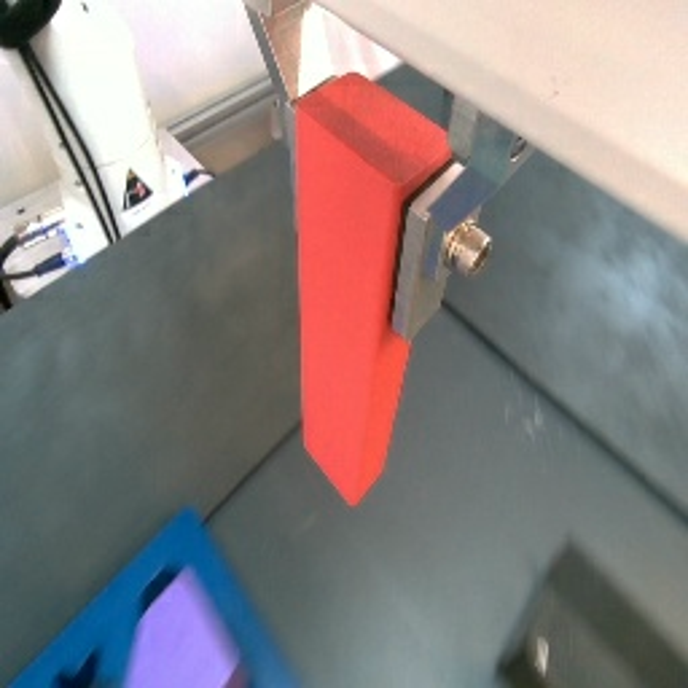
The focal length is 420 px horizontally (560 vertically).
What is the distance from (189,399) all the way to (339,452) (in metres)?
0.23

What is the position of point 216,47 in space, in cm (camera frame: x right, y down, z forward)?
(-23.9, -45.1, 83.6)

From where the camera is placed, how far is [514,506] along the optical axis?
1.381 feet

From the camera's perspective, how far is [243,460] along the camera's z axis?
0.42 meters

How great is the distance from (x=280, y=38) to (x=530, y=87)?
7.3 centimetres

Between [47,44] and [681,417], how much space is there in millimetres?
652

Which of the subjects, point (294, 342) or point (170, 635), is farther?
point (294, 342)

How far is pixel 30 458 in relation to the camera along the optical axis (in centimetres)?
32.8

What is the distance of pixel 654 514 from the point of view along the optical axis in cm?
41.8

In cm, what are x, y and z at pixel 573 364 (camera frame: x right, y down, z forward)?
(26.5, 1.4, 46.5)

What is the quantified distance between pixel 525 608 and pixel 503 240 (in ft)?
1.01

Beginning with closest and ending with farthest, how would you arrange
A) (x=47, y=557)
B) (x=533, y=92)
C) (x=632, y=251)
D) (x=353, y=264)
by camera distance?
(x=533, y=92) → (x=353, y=264) → (x=47, y=557) → (x=632, y=251)

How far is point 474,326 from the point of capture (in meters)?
0.53

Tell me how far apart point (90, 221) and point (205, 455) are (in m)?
0.25

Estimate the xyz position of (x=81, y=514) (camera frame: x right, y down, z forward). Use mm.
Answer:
(-212, 105, 349)

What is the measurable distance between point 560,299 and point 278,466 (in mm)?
344

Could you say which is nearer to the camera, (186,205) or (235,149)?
(186,205)

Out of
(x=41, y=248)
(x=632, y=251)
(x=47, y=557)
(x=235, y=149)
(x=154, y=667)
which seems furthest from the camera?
(x=235, y=149)

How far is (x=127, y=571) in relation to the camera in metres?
0.34

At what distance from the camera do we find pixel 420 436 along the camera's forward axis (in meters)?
0.46

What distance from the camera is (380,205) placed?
0.370ft

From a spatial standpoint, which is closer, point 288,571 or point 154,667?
point 154,667

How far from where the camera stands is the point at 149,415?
375 mm
